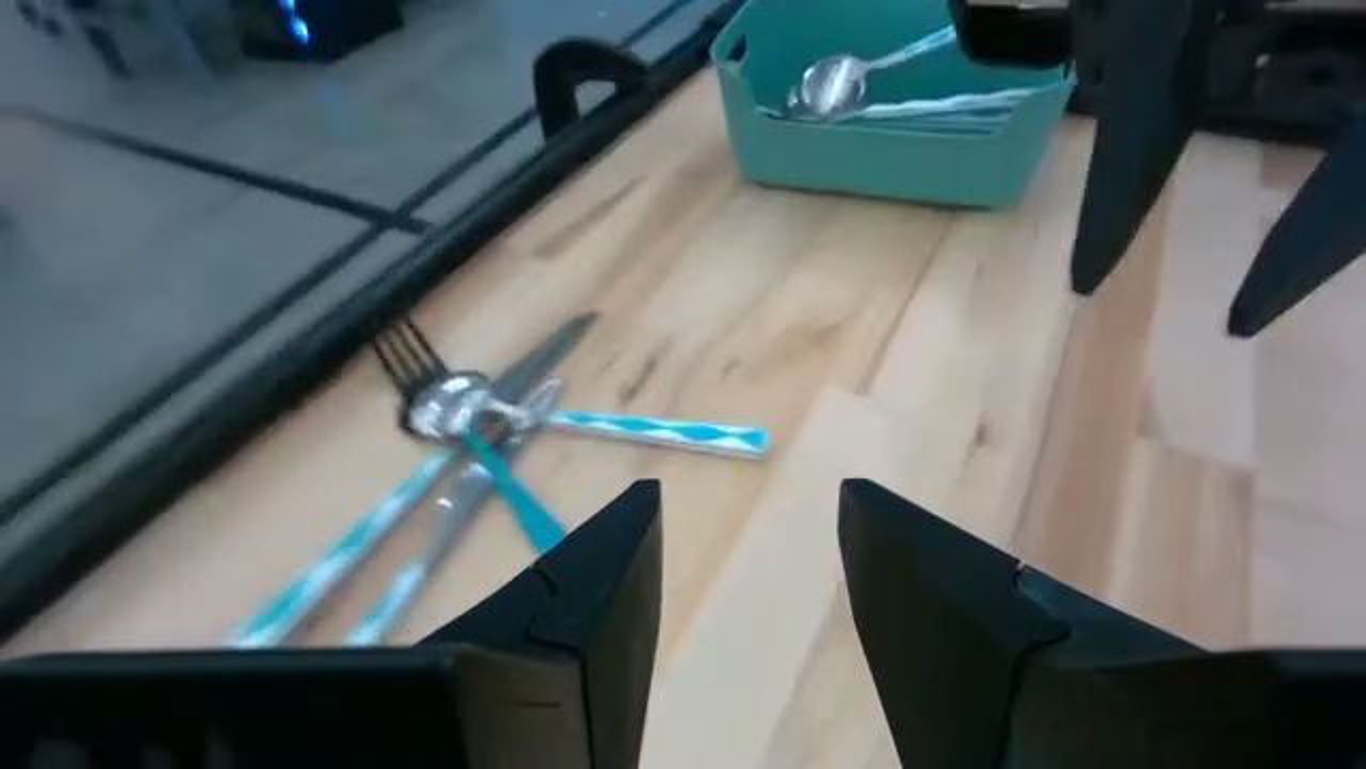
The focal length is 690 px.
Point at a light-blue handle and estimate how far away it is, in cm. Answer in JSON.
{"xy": [699, 436], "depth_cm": 30.1}
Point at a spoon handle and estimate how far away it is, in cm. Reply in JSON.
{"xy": [888, 60], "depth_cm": 43.4}
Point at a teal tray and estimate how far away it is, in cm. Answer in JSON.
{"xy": [884, 161], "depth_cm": 39.8}
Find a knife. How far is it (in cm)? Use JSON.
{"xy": [287, 609], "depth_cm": 25.4}
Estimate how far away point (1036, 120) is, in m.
0.364
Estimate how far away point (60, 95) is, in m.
2.735
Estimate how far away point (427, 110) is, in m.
2.425
